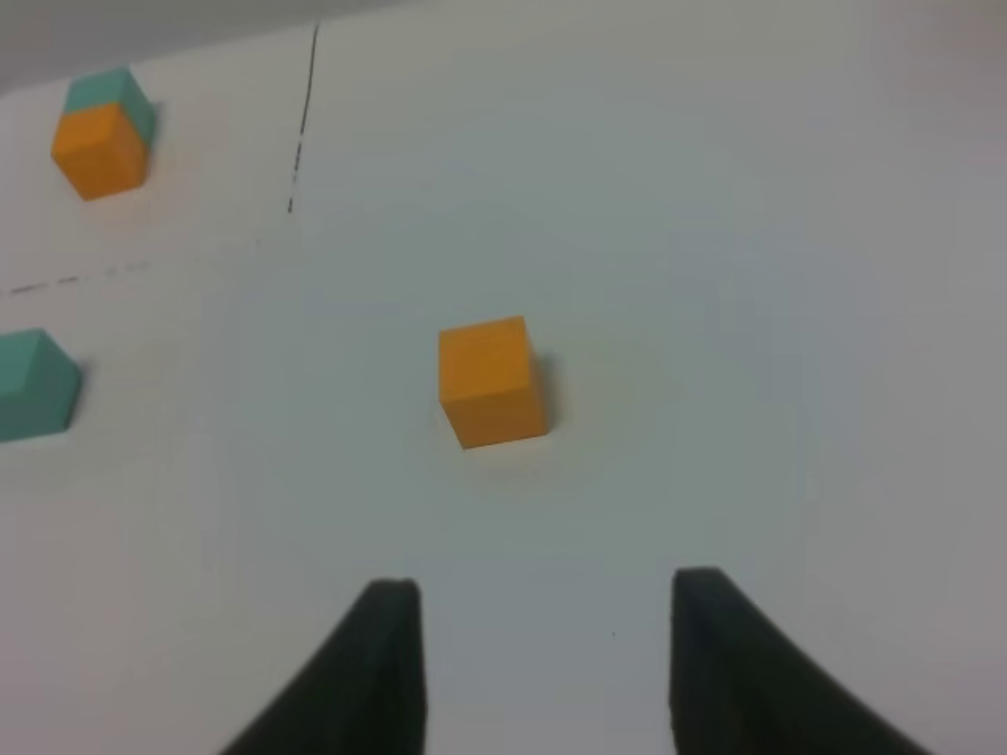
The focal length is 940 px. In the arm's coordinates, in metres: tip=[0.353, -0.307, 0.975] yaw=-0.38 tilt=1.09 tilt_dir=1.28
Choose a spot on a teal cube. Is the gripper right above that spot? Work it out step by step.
Teal cube: pixel (32, 383)
Going straight down, the gripper lands: below the image
Offset right in the image ≈ -0.283 m
Offset up in the image ≈ 0.258 m
Image right, in the arm's axes = (cos(yaw), sin(yaw)) = (cos(-0.38), sin(-0.38)) = (0.929, -0.371)
Image up, in the arm's axes = (-sin(yaw), cos(yaw)) = (0.371, 0.929)
Move = offset right × image right + offset up × image up = -0.283 × (0.929, -0.371) + 0.258 × (0.371, 0.929) = (-0.167, 0.345) m
Target = tip + move = (0.353, -0.307) + (-0.167, 0.345) = (0.186, 0.038) m
Length of the move = √((-0.167)² + 0.345²) = 0.383 m
Lined up (within 0.02 m)? 0.383 ≥ 0.02, so no
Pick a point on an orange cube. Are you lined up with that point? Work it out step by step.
Orange cube: pixel (491, 383)
Going straight down, the gripper lands: below the image
Offset right in the image ≈ -0.042 m
Offset up in the image ≈ 0.208 m
Image right, in the arm's axes = (cos(yaw), sin(yaw)) = (cos(-0.38), sin(-0.38)) = (0.929, -0.371)
Image up, in the arm's axes = (-sin(yaw), cos(yaw)) = (0.371, 0.929)
Move = offset right × image right + offset up × image up = -0.042 × (0.929, -0.371) + 0.208 × (0.371, 0.929) = (0.038, 0.209) m
Target = tip + move = (0.353, -0.307) + (0.038, 0.209) = (0.391, -0.098) m
Length of the move = √(0.038² + 0.209²) = 0.212 m
Lined up (within 0.02 m)? 0.212 ≥ 0.02, so no
